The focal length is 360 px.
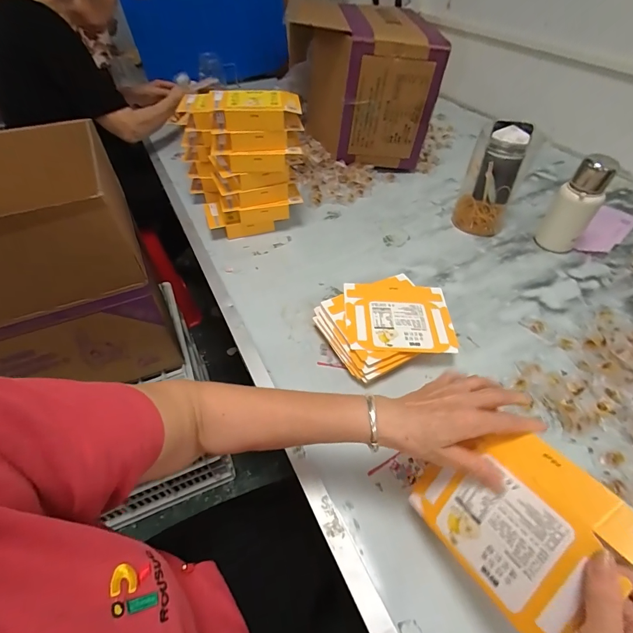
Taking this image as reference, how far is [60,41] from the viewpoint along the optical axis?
2.857ft

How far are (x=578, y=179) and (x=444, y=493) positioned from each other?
0.64 metres

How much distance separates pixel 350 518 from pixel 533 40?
1667mm

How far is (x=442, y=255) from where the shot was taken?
73.4cm

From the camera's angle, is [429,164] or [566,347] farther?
[429,164]

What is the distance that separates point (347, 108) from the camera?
86.1cm

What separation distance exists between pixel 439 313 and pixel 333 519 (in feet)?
1.13

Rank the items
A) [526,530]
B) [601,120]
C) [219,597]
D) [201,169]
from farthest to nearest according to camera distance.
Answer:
[601,120] → [201,169] → [219,597] → [526,530]

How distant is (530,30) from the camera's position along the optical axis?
49.37 inches

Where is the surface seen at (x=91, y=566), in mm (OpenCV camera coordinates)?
(-130, 144, 205)

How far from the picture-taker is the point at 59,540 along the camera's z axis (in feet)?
0.63

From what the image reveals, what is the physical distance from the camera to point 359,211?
84.7cm

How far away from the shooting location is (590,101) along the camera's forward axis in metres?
1.20

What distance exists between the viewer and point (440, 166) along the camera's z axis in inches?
39.84

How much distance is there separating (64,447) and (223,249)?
1.925ft

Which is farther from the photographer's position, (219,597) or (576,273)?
(576,273)

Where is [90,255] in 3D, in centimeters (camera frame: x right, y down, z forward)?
(-35.4, -9.6, 55.6)

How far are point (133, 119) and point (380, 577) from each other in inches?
41.96

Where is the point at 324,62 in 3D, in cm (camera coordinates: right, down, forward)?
(2.1, -62.4, 87.2)

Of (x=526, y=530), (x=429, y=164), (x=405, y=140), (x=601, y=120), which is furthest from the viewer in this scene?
(x=601, y=120)

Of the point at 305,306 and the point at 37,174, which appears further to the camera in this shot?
the point at 37,174

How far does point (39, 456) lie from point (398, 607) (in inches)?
14.31

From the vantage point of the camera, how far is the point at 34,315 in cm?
58.0
